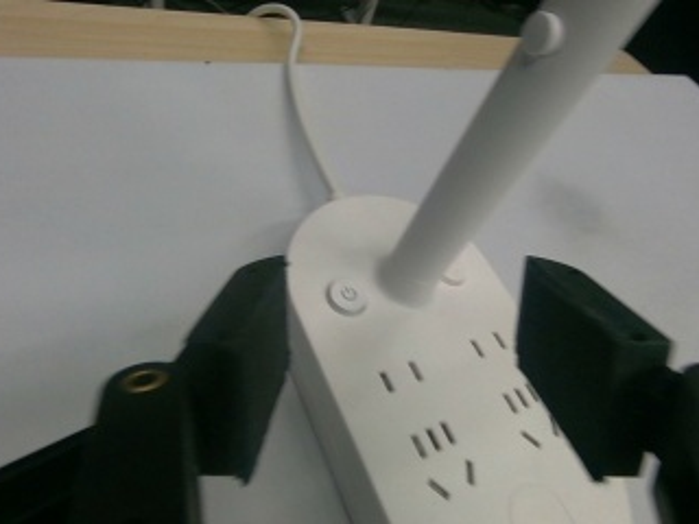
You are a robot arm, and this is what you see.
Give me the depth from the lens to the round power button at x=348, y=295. 182 mm
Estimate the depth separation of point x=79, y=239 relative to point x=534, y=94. 81 mm
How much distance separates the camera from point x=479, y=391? 176 mm
